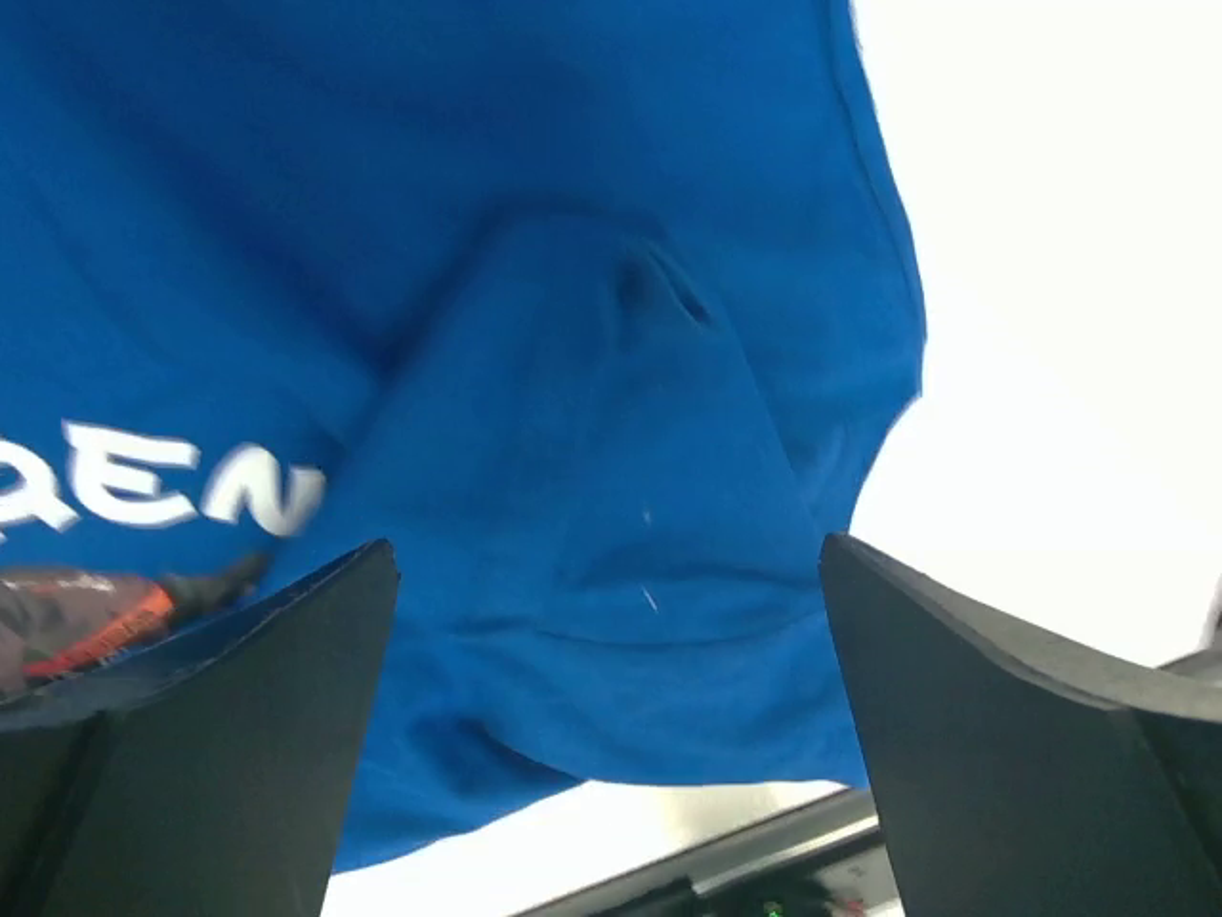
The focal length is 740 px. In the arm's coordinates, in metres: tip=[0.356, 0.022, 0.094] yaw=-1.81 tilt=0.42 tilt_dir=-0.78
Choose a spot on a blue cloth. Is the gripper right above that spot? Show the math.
Blue cloth: pixel (531, 291)
Where the gripper would land: (556, 394)
Gap right in the image ≈ -0.005 m
Gap up in the image ≈ 0.030 m
Image right, in the arm's axes = (cos(yaw), sin(yaw)) = (cos(-1.81), sin(-1.81)) = (-0.237, -0.972)
Image up, in the arm's axes = (-sin(yaw), cos(yaw)) = (0.972, -0.237)
Move = gap right × image right + gap up × image up = -0.005 × (-0.237, -0.972) + 0.030 × (0.972, -0.237) = (0.030, -0.002) m
Target = tip + move = (0.356, 0.022) + (0.030, -0.002) = (0.386, 0.020) m
Distance to move = √(0.030² + (-0.002)²) = 0.030 m
Lined up (within 0.02 m)? 0.030 ≥ 0.02, so no
